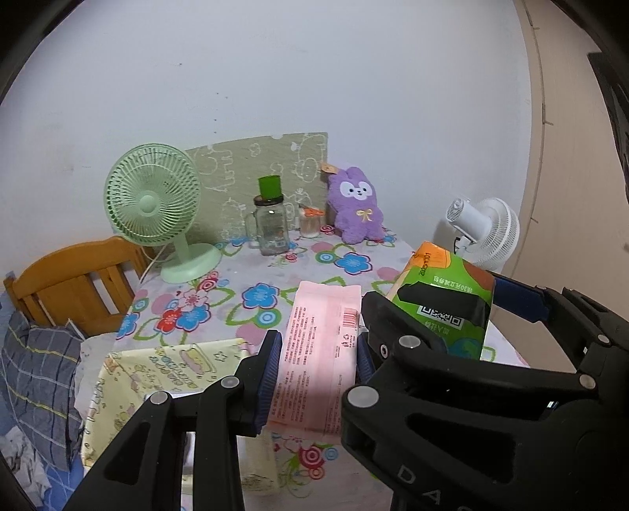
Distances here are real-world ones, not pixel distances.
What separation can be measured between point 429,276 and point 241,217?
626mm

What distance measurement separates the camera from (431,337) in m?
0.072

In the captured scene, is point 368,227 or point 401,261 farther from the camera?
point 368,227

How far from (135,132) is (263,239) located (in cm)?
48.8

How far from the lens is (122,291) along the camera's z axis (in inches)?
24.16

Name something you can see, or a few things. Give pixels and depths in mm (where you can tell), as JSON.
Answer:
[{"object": "yellow patterned soft pack", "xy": [157, 377], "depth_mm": 236}, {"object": "pink tissue pack", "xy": [322, 346], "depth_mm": 116}, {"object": "floral table", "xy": [252, 275], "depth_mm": 517}, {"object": "green pack", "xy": [448, 303], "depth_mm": 107}, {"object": "green desk fan", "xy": [153, 204], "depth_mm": 359}, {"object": "wooden chair", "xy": [75, 283]}]

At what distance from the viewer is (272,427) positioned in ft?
0.305

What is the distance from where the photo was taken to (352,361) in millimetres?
111

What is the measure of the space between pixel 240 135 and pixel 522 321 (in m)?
1.570

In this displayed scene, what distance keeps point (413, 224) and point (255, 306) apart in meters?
0.659

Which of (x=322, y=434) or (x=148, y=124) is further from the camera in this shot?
(x=148, y=124)

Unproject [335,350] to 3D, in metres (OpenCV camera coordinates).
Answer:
(0.009, 0.037, 0.115)

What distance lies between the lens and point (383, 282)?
47.6 centimetres

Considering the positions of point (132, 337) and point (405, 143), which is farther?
point (405, 143)

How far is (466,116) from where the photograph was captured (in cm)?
62.4

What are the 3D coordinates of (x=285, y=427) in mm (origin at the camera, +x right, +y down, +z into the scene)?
(-14, 68, 91)

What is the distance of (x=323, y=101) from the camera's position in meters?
0.533

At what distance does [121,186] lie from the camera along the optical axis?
0.320 m
